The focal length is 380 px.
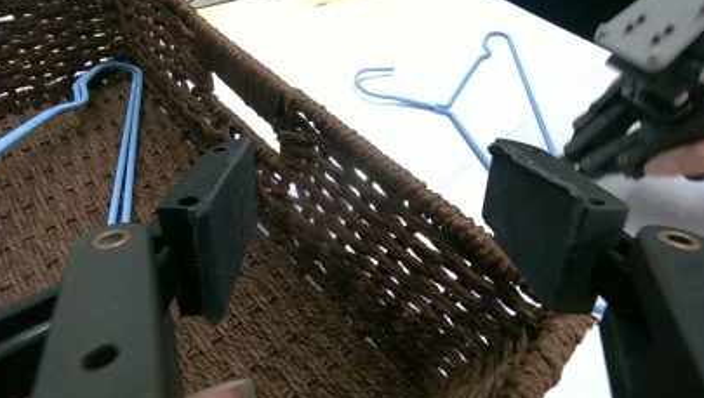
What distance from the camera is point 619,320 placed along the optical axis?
0.073 m

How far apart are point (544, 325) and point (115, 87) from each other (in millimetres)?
362

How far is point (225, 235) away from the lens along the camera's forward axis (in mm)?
87

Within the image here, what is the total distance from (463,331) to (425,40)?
407 millimetres

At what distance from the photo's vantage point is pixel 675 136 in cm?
24.0

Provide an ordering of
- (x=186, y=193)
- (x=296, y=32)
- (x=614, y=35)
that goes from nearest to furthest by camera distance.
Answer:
1. (x=186, y=193)
2. (x=614, y=35)
3. (x=296, y=32)

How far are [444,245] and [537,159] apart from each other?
5.6 centimetres

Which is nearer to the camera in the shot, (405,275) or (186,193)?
(186,193)

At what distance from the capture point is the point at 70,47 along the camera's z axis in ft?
0.988

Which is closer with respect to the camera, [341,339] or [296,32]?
[341,339]

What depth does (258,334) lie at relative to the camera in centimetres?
21.0

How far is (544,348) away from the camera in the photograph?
0.105 metres

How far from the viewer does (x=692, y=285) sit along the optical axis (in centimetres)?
6.1

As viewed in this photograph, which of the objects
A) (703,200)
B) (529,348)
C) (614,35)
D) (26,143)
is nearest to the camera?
(529,348)

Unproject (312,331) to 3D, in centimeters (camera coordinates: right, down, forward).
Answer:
(-2.3, 7.6, 21.6)

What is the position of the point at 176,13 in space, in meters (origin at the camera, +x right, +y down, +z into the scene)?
(-0.105, -0.112, 0.223)

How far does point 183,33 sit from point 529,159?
217mm

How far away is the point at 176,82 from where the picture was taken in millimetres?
269

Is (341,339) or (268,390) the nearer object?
(268,390)

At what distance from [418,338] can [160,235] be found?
13.9 centimetres

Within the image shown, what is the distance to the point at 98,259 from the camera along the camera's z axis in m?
0.066

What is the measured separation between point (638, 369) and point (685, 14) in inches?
9.82

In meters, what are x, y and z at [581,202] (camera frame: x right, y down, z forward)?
(0.047, 0.001, 0.077)
